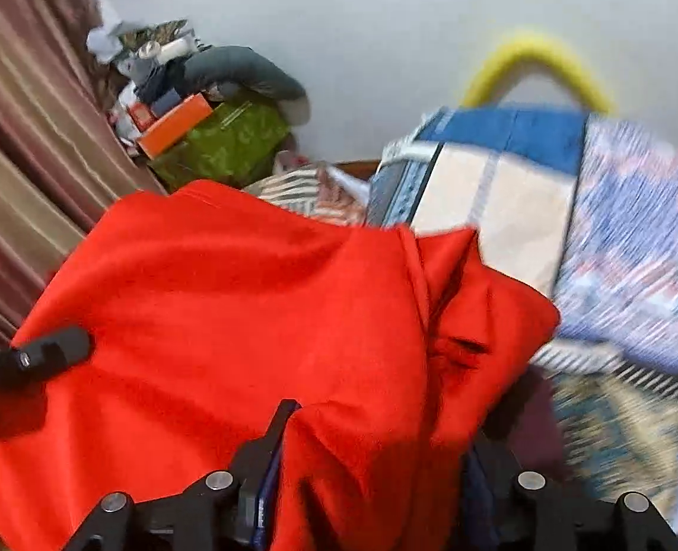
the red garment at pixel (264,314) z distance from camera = 5.5 in.
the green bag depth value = 49.4 in.
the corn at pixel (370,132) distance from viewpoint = Not in the image.
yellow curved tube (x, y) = (537,59)
